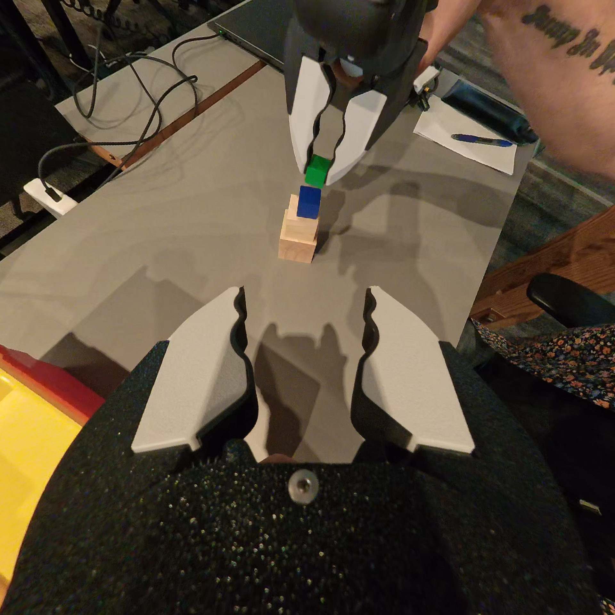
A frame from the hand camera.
From the viewpoint of this photo, the bench seen at (199, 216) is forty centimetres away.
Taking depth into account, the blue cube seen at (308, 202) and the bench seen at (199, 216) are twenty centimetres apart.
Comparing the spot at (435, 130) with the spot at (301, 499), the object at greater depth is the spot at (435, 130).
Depth-wise, of the blue cube seen at (308, 202) and the spot at (393, 416), the nearer is the spot at (393, 416).
The real-world distance between the spot at (393, 416) and the spot at (435, 130) is approximately sixty-eight centimetres.
The spot at (230, 446) appears at a camera distance of six centimetres.
From the spot at (167, 411) to the spot at (230, 446) it is two centimetres.
Looking through the camera, the spot at (470, 11) is about nineteen centimetres away.
